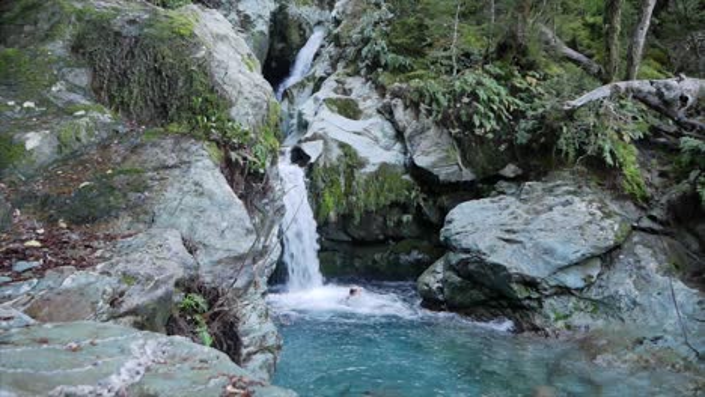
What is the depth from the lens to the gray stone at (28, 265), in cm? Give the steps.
Opposite edges: (12, 267), (40, 265)
Real span across the view ≈ 24.7 cm
Span in pixels = √((40 - 12)² + (267 - 265)²) = 28 px
Focal length ≈ 560 px
Depth = focal length · real span / span in pixels = 560 · 24.7 / 28 = 494.0 cm
